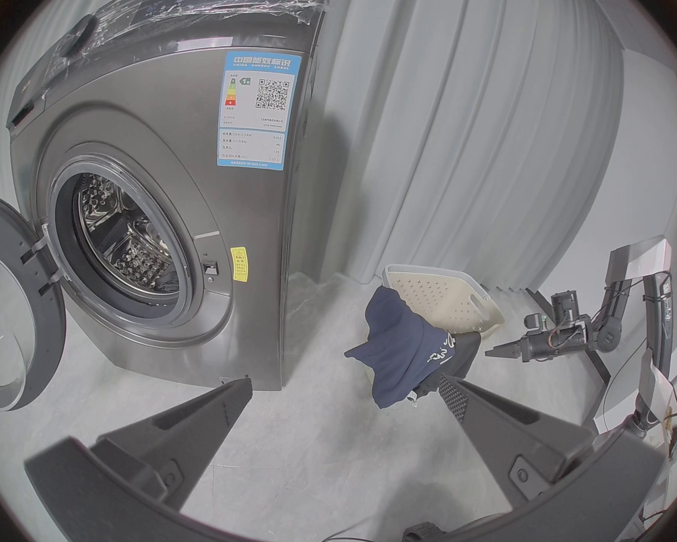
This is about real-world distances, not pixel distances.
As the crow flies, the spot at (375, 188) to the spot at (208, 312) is 73.5 cm.
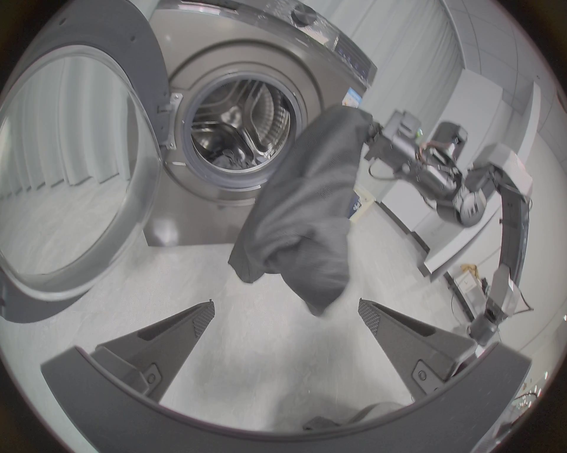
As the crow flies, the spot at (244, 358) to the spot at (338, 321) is 42.1 cm.
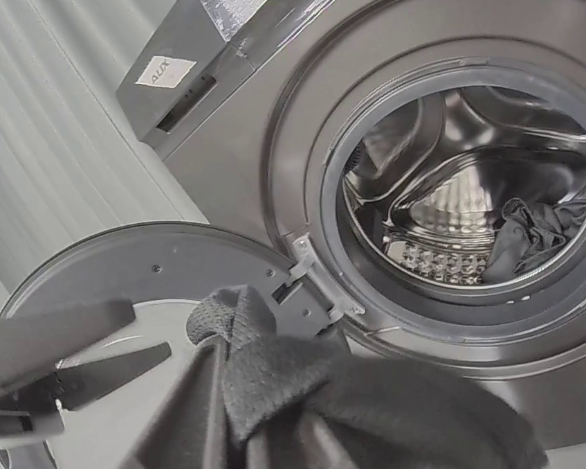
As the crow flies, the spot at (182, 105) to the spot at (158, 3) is 69.6 cm.
